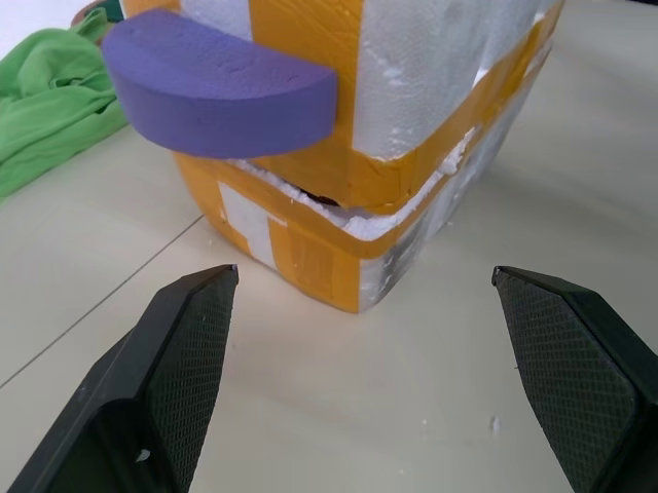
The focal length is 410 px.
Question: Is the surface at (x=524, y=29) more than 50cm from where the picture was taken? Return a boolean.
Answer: false

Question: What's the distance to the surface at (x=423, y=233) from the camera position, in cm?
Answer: 27.5cm

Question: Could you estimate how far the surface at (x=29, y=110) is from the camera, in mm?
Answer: 378mm

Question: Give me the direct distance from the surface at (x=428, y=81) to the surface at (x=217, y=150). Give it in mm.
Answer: 75mm

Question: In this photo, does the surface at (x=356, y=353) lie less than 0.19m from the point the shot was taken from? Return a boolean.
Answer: false

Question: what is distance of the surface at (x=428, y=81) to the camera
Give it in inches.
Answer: 5.4in

